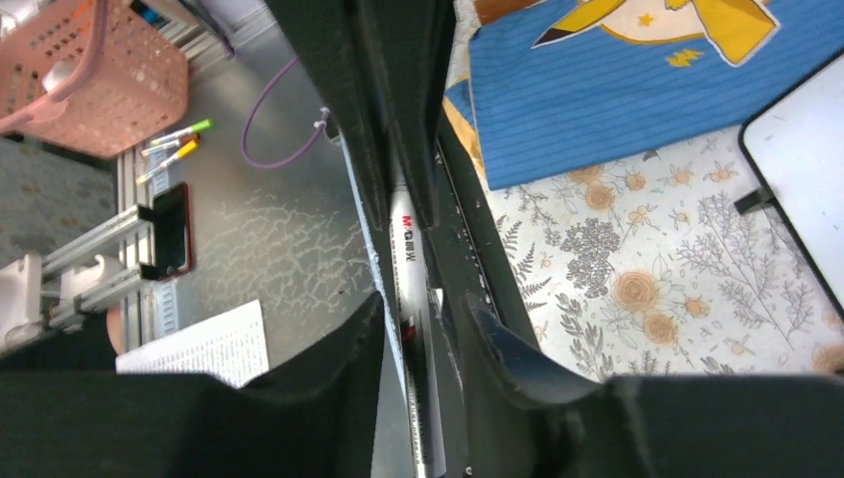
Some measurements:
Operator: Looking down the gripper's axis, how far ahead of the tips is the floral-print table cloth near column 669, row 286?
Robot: About 15.6 centimeters.
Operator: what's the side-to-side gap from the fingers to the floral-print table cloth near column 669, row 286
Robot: Right: 23.9 centimeters.
